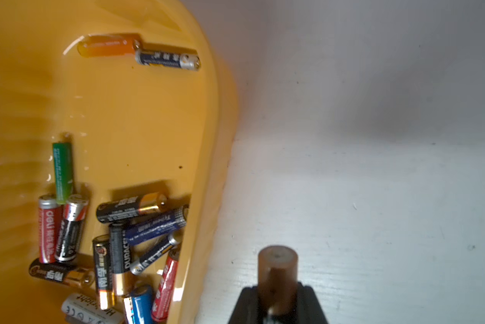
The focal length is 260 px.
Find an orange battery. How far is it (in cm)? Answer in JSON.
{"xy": [115, 44], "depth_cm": 17.1}
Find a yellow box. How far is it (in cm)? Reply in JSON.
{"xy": [10, 89], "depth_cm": 16.7}
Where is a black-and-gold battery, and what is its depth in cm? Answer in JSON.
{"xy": [102, 257], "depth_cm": 18.4}
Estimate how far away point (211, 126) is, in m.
0.107
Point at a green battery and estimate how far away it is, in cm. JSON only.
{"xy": [62, 148], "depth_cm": 18.6}
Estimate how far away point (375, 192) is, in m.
0.159
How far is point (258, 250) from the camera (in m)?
0.176
